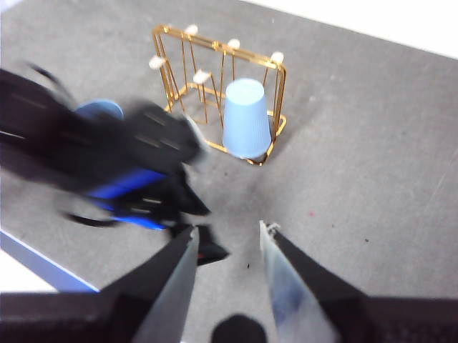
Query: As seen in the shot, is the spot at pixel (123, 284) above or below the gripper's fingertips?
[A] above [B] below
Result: [B]
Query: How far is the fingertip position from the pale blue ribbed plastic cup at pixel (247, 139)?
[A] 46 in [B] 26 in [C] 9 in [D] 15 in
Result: [D]
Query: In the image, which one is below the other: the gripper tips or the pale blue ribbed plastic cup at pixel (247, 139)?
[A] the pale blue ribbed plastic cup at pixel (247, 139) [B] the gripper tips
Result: [B]
